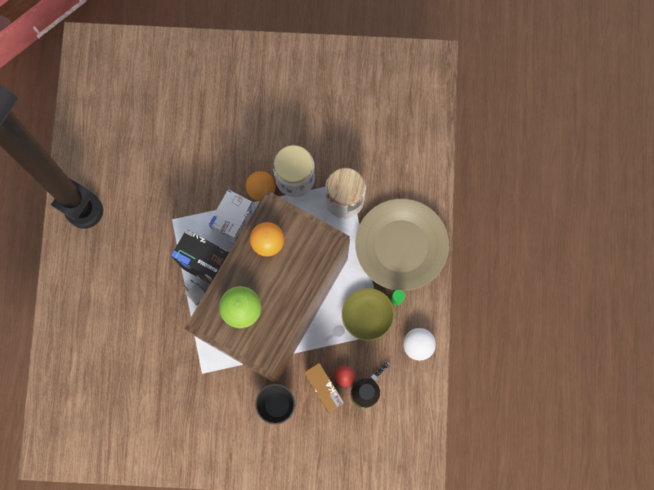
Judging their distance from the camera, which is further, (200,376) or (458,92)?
(458,92)

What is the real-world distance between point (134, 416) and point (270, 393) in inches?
11.33

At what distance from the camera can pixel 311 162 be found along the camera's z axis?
205.6 centimetres

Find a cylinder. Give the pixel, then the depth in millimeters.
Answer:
[397, 297], 2071 millimeters

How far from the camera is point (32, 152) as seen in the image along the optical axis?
5.077ft

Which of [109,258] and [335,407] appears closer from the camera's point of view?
[335,407]

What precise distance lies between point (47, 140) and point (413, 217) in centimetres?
133.1

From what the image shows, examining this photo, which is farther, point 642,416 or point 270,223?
point 642,416

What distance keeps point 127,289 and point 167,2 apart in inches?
48.92

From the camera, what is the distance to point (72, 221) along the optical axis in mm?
2128

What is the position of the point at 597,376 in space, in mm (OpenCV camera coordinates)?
(768, 375, 2854)

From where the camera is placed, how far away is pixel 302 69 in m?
2.224

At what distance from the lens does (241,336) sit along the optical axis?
188.1cm

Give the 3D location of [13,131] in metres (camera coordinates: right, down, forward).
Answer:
(-0.442, -0.159, 1.414)

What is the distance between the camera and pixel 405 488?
2.063 metres

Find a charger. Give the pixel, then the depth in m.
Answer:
(194, 292), 2.111 m

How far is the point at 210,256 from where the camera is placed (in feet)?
6.470

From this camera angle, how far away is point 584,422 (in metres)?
2.831

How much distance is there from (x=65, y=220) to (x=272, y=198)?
517 millimetres
